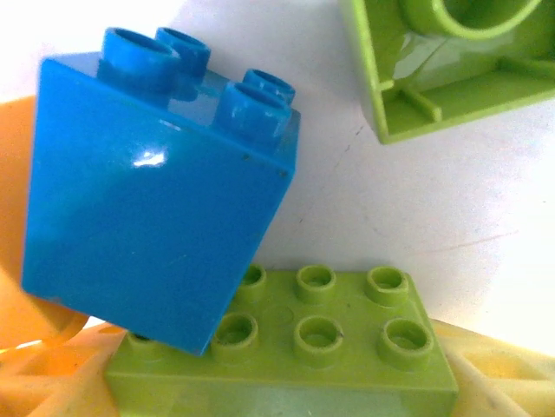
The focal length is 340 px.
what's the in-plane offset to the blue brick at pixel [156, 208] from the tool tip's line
Left 17mm, then up 52mm.
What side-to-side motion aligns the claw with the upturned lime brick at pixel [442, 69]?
Right 28mm.
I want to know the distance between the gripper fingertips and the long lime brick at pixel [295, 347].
Approx. 33mm.
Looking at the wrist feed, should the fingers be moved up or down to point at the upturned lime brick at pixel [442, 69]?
Up.
